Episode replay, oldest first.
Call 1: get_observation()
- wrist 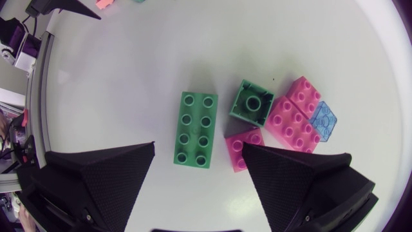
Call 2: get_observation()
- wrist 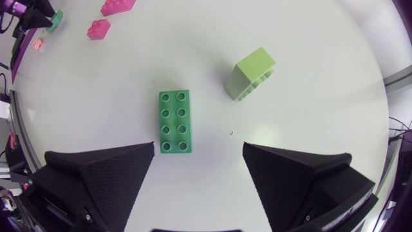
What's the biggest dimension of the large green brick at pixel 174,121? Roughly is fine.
61 mm
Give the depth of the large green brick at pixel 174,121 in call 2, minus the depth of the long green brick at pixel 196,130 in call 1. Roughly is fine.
20 mm
